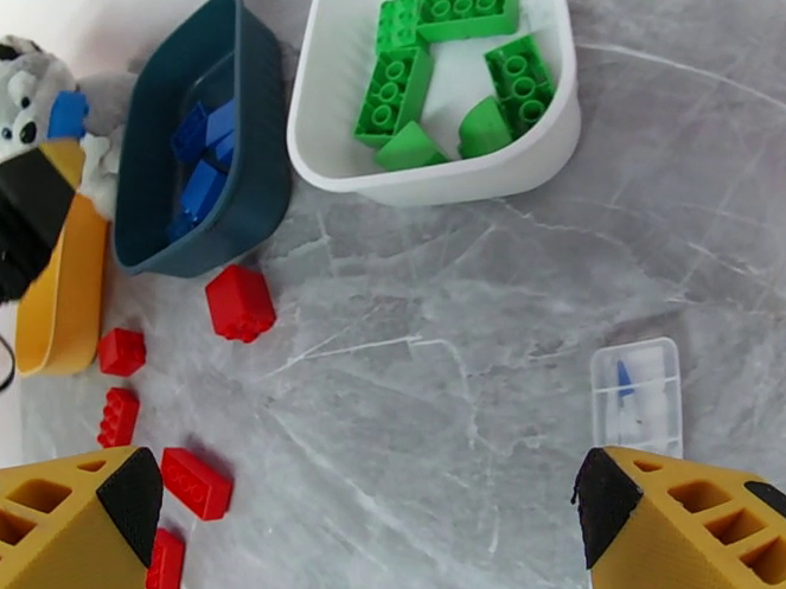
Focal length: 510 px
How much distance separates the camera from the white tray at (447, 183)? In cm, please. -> 22.5 cm.
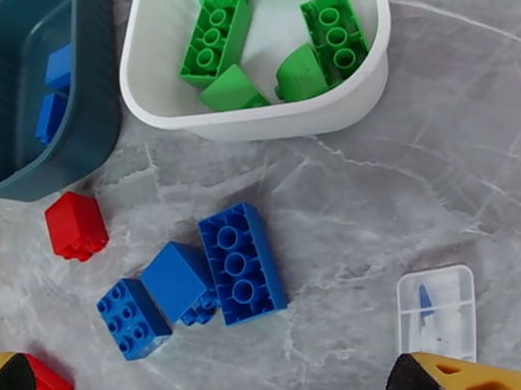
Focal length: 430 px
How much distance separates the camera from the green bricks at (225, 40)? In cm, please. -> 27.0 cm.
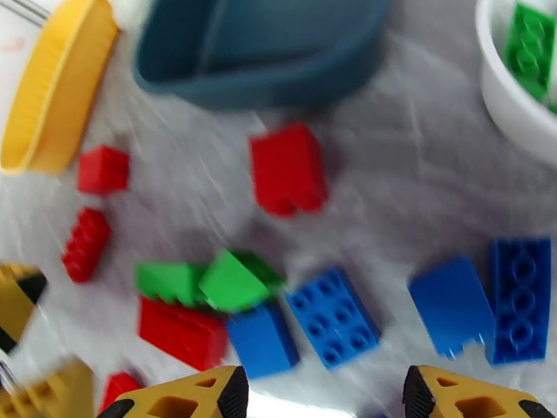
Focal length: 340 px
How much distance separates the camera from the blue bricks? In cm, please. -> 16.4 cm.
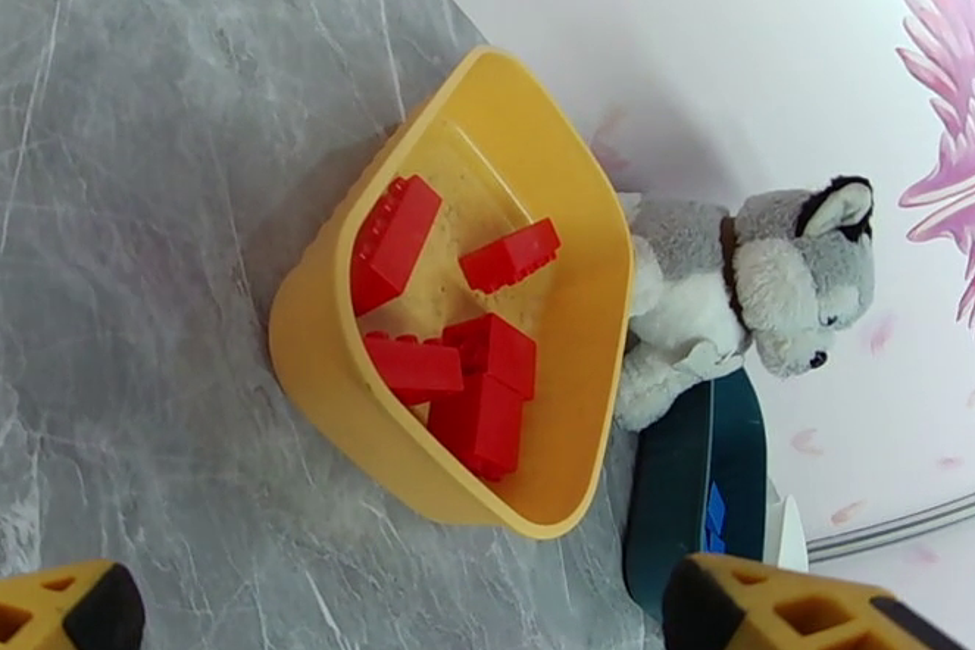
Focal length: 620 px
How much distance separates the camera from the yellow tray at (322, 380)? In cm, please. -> 21.2 cm.
